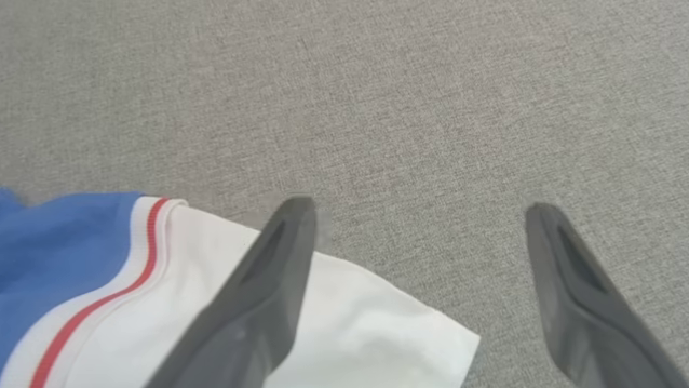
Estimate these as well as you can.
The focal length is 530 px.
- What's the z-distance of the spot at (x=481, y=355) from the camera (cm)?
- That's 17.7 centimetres.
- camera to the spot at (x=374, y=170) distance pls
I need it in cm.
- The spot at (x=374, y=170) sits about 21.5 centimetres away.
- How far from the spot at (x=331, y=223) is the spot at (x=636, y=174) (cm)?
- About 12.4 centimetres.
